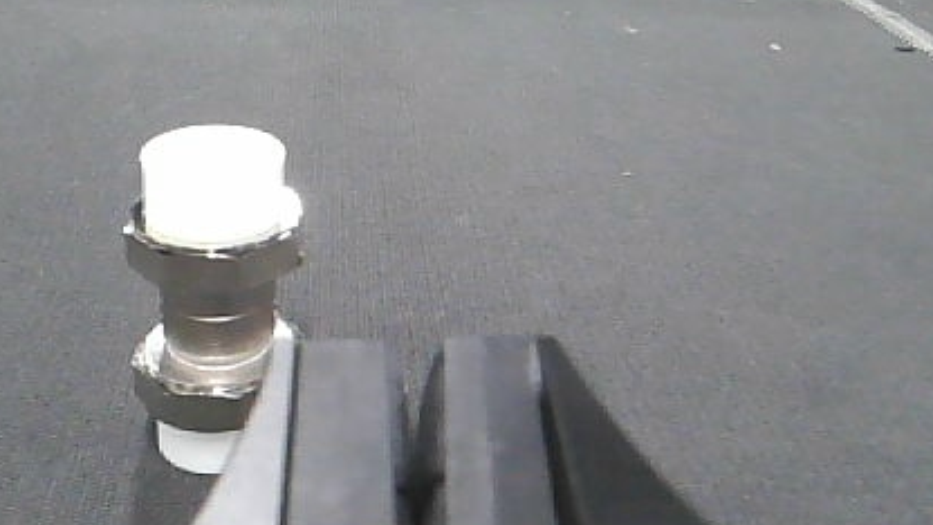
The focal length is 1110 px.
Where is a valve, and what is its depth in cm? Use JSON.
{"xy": [216, 288], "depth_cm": 30.7}
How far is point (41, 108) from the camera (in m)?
0.573
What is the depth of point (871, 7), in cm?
81.8
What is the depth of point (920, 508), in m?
0.323
